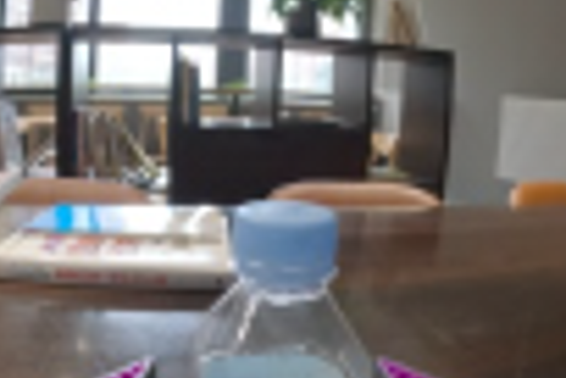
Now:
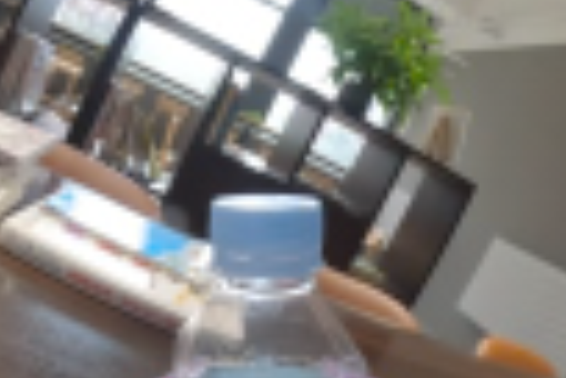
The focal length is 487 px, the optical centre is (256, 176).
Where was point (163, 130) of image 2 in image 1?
[156, 136]
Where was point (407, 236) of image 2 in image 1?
[412, 129]
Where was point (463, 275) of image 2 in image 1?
[489, 144]
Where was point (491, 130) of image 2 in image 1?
[456, 0]
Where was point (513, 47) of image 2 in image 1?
out of view
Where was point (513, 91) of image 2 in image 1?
out of view
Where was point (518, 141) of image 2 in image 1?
out of view
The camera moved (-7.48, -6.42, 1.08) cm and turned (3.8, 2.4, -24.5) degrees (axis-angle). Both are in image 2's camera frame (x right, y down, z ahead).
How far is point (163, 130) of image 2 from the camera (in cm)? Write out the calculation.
In image 1: (156, 136)
Lens distortion: small
With the camera's turn undone = (156, 136) rotated by (-3.8, -2.4, 24.5) degrees = (155, 125)
Disparity in x = 155 - 163 = -8 px, too small to triangulate
Depth by eye ≈ 549.7 cm
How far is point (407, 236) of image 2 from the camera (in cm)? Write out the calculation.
In image 1: (412, 129)
Lens distortion: too large to triangulate
Depth by eye ≈ 222.5 cm
